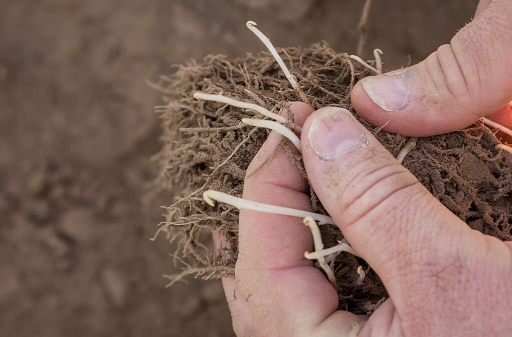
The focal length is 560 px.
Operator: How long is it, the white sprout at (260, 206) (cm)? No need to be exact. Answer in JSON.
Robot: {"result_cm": 4}
